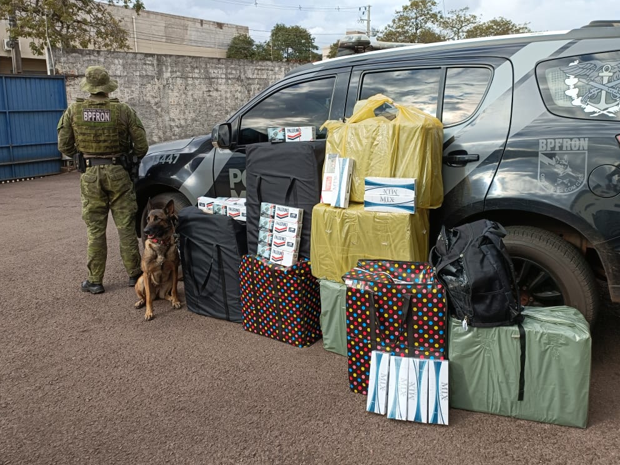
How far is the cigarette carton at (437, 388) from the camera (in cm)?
268.6
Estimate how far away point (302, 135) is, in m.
4.06
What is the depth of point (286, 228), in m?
3.65
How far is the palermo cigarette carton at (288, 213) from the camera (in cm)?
365.4
